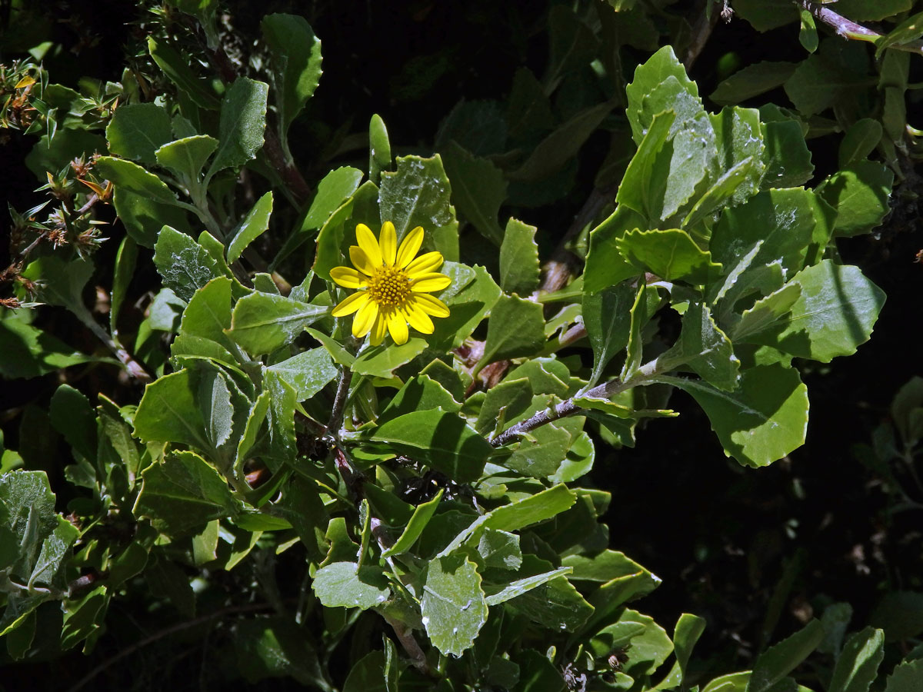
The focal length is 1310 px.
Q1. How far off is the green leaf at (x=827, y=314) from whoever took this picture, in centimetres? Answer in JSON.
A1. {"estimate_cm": 31.7}

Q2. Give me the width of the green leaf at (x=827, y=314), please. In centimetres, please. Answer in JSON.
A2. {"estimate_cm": 2.4}

